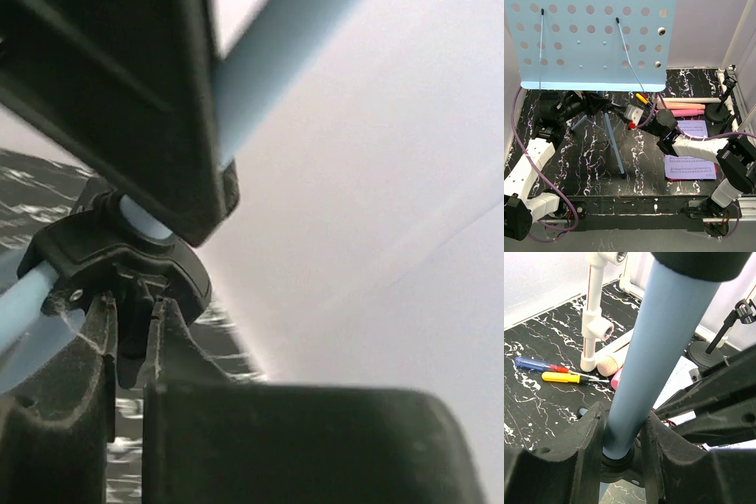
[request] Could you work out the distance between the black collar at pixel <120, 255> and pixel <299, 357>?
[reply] About 0.545m
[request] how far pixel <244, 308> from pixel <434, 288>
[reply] About 0.247m
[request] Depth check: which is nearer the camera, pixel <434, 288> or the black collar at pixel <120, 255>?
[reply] The black collar at pixel <120, 255>
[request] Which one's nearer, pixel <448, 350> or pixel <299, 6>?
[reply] Pixel <299, 6>
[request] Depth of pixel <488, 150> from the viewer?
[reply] About 0.571m
